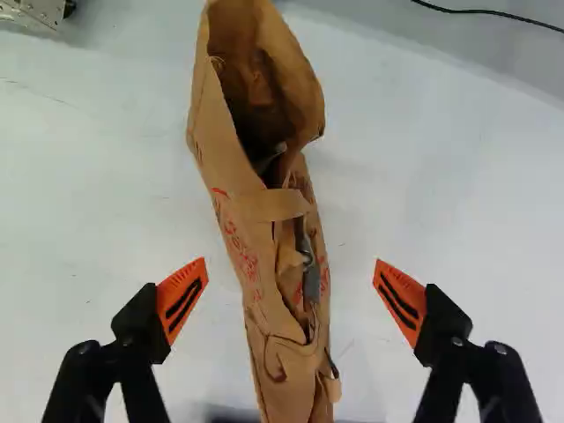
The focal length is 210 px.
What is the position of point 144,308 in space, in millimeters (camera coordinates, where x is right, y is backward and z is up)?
(-82, -117, -50)

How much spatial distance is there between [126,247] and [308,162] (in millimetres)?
432

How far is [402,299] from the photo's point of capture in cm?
13.7

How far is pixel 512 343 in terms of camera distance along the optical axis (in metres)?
0.497

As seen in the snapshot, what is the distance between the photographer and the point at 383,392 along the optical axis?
20.69 inches

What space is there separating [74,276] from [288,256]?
1.983 ft

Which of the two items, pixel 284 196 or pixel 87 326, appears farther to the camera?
pixel 87 326

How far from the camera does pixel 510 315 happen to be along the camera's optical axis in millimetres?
482

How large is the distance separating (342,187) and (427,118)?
208mm

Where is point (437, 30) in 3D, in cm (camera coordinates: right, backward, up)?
(27.1, -37.1, 35.1)

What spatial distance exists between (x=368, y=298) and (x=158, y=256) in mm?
477

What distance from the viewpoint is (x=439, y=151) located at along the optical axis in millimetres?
413

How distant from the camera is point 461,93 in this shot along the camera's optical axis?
1.288 ft

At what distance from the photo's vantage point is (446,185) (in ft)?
1.398

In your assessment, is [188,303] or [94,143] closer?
[188,303]

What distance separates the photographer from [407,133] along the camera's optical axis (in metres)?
0.407

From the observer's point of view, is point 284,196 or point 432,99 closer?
point 284,196
